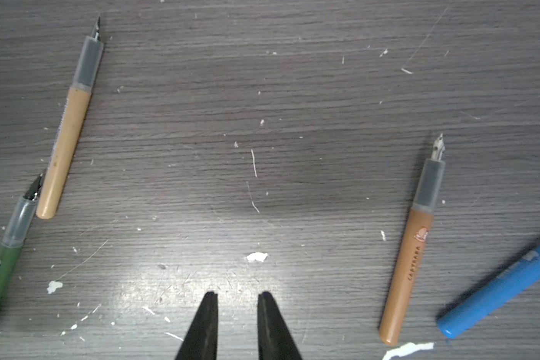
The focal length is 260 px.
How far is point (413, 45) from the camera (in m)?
0.162
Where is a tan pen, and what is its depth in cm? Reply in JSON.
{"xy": [65, 139], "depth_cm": 16.0}
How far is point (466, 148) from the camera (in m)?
0.162
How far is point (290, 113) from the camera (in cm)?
16.5
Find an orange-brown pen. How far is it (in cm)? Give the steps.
Location: (409, 259)
Endpoints: (387, 344), (442, 136)
Apparent size = √((442 − 387)² + (344 − 136)²) = 215 px
True size ≈ 12.5 cm
Depth = focal length × true size ÷ apparent size = 260 × 12.5 ÷ 215 = 15.1 cm
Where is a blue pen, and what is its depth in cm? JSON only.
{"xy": [509, 283], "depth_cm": 15.5}
